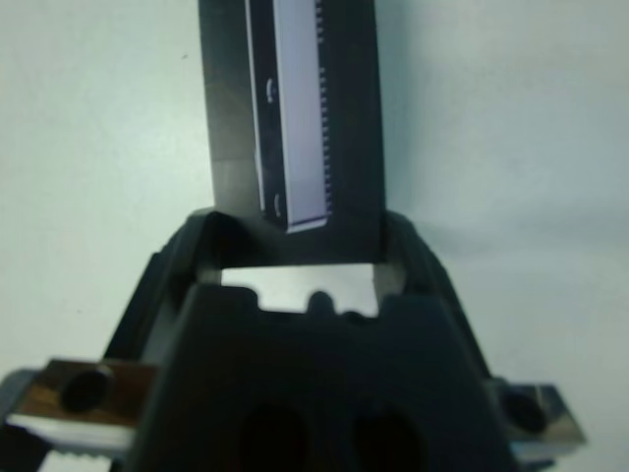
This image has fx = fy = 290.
Query: Work out how far the lid seen at x=294, y=108 is from the camera's viewpoint. Use centimetres.
Result: 9.6 cm
Query: How far is the spot at pixel x=338, y=392 located from the lid seen at x=294, y=108 (centimetres)?
Result: 8.5 cm
Query: More than 4 cm between the camera and the spot at pixel x=334, y=88? (Y/N)
Result: Y
Query: Under 20 cm from the camera, the spot at pixel x=279, y=69? (Y/N)
Result: Y
Query: is the spot at pixel x=155, y=221 closer than 8 cm to the camera
(Y/N)
Result: N
